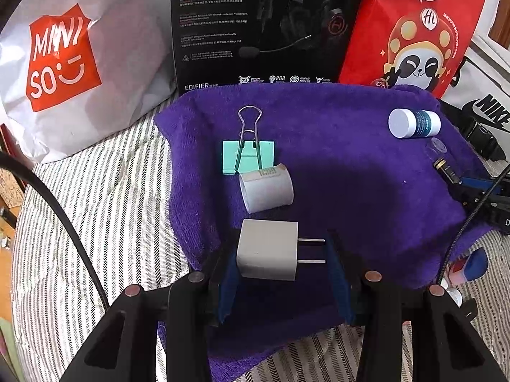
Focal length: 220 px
Operator: Would `dist(the green binder clip) > dist(the white plug adapter)` evaluate to true, with dist measured from the camera?
Robot: yes
Operator: If this were one lens of a stereo pair, which would show the larger disparity between left and right images: the green binder clip or the white plug adapter?
Robot: the white plug adapter
Operator: Sliding the red panda bag located at (420, 23) straight sideways out of the frame, which way is the shorter trip, left or right?
Robot: right
